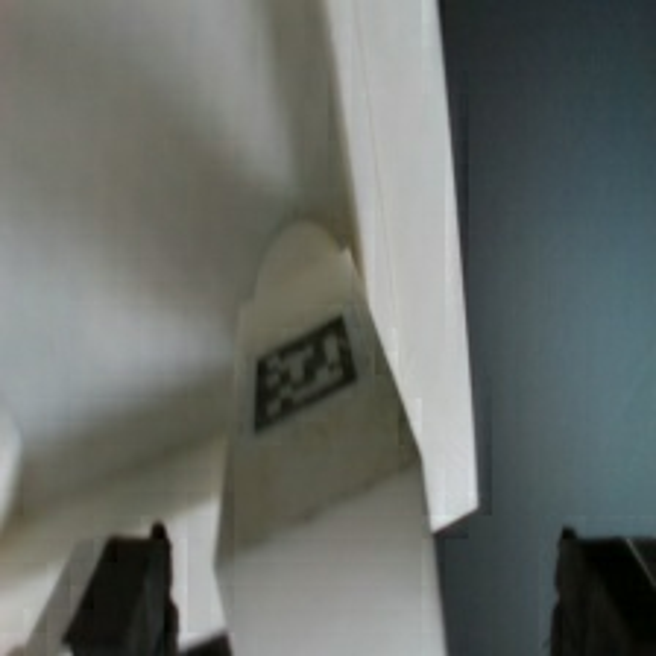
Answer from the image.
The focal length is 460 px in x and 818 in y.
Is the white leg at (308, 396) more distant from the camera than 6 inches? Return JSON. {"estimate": false}
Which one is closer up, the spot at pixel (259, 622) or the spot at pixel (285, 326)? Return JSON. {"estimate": "spot at pixel (259, 622)"}
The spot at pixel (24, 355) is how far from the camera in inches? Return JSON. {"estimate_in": 5.8}
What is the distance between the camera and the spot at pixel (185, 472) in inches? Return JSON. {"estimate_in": 5.9}
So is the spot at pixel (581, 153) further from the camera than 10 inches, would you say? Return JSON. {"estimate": false}
